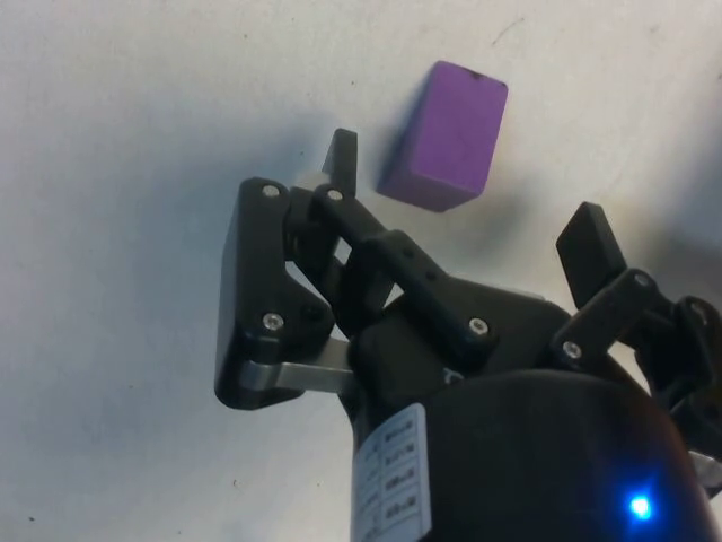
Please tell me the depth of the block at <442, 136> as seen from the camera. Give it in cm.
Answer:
Approximately 24.0 cm.
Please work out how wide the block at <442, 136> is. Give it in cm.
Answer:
Best guess: 3.4 cm.
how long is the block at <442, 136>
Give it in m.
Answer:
Maybe 0.056 m.
